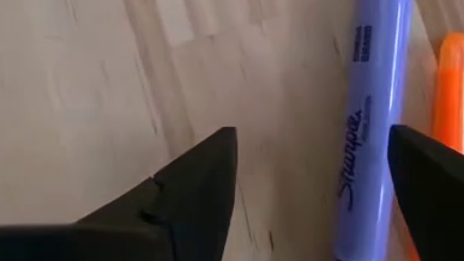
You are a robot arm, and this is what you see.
I need to move sideways to line up with the purple marker @ (371,122), and the move is 1.7cm right.
Along where the gripper points, the separation between its tips and the purple marker @ (371,122) is 1.2cm.
